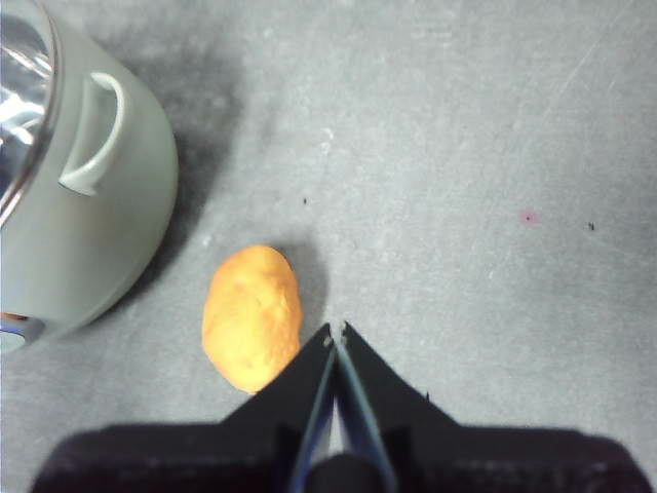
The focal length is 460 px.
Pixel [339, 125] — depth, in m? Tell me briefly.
The distance between the lens and pixel [339, 125] is 0.364 meters.
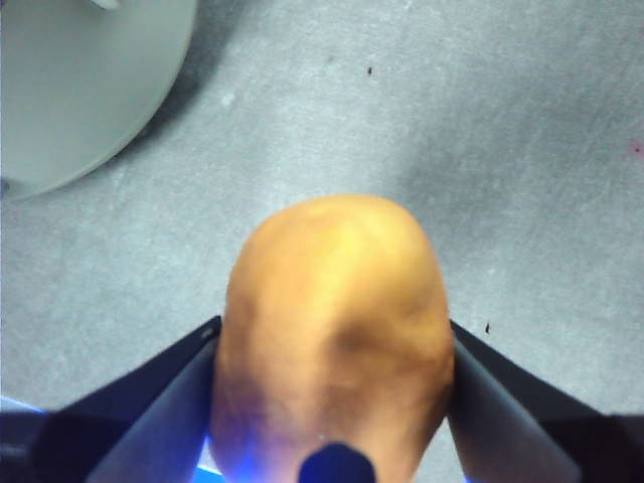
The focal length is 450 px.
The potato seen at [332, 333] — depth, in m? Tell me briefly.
The distance between the lens and the potato seen at [332, 333] is 0.085 meters.
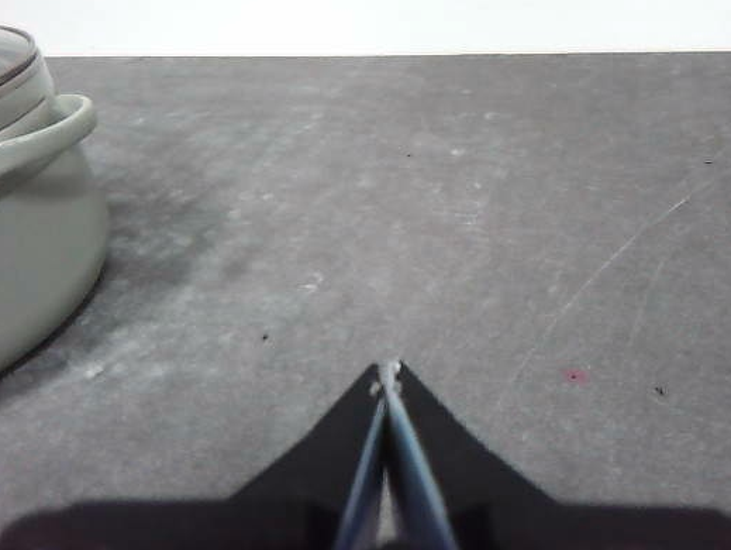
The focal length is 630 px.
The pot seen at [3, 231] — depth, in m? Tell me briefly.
The distance between the lens and the pot seen at [3, 231] is 0.296 meters.
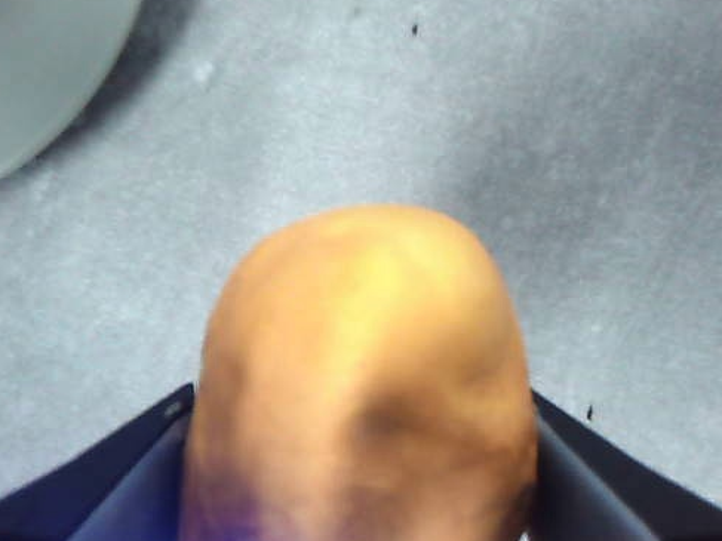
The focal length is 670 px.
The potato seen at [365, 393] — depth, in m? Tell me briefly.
The distance between the lens and the potato seen at [365, 393] is 0.086 meters.
